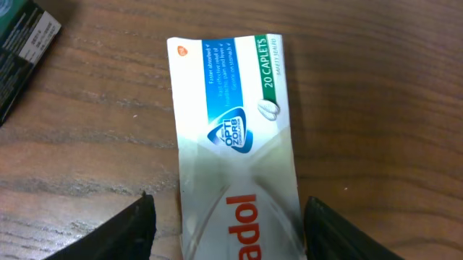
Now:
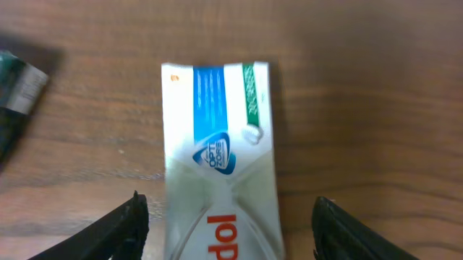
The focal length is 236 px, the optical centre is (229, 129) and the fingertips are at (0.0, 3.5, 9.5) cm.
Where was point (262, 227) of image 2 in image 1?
[282, 206]
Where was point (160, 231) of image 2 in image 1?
[172, 202]
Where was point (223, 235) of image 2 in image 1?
[244, 216]
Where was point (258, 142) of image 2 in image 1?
[276, 118]
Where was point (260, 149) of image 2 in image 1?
[278, 126]
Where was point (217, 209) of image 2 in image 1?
[236, 189]
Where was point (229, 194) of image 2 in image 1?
[248, 174]
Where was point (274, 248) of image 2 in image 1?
[295, 226]
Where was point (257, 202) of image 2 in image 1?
[277, 181]
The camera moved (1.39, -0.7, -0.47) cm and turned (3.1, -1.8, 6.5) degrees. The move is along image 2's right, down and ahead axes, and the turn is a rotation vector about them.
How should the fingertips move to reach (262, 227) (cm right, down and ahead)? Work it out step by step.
In image 1: (282, 206)
Lens distortion: small
Without the rotation = (282, 206) rotated by (-3.1, 1.8, -6.5) degrees = (300, 214)
Shift in x = 300 - 262 = 38 px
Pixels from centre = 300 - 229 = 71 px
Depth = (focal length * move right - pixels from centre * move ahead) / shift = (236 * 1.39 - 71 * (-0.47)) / 38 = (328.04 - (-33.37)) / 38 = 361.41 / 38 = 9.5 cm
Right of the camera = (x - centre x) * depth / focal length = (262 - 229) * 9.5 / 236 = 1.3 cm
Down from the camera = (y - centre y) * depth / focal length = (227 - 129) * 9.5 / 236 = 3.9 cm
Offset = (right, down, depth) - fingertips = (1.3, 3.9, 9.5) - (0.0, 3.5, 9.5) = (1.3, 0.4, 0.0) cm
Is that point where the fingertips would close? yes
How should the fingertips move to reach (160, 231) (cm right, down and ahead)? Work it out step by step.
In image 1: (172, 202)
Lens distortion: small
Without the rotation = (172, 202) rotated by (-3.1, 1.8, -6.5) degrees = (188, 221)
Shift in x = 188 - 160 = 28 px
Pixels from centre = 188 - 229 = -41 px
Depth = (focal length * move right - pixels from centre * move ahead) / shift = (236 * 1.39 - (-41) * (-0.47)) / 28 = (328.04 - 19.27) / 28 = 308.77 / 28 = 11.0 cm
Right of the camera = (x - centre x) * depth / focal length = (160 - 229) * 11.0 / 236 = -3.2 cm
Down from the camera = (y - centre y) * depth / focal length = (231 - 129) * 11.0 / 236 = 4.8 cm
Offset = (right, down, depth) - fingertips = (-3.2, 4.8, 11.0) - (0.0, 3.5, 9.5) = (-3.2, 1.3, 1.5) cm
Is that point where the fingertips would close? no
